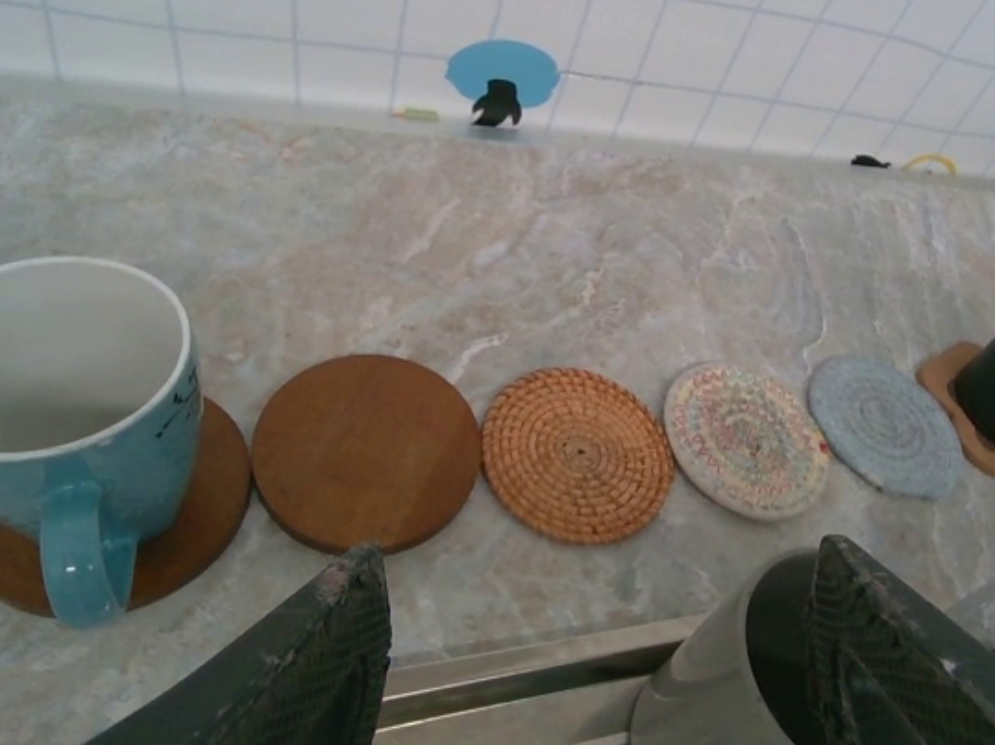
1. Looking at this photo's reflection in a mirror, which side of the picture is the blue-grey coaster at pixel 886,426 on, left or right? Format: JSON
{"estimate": "left"}
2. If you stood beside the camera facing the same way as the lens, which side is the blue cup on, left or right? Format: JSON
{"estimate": "left"}
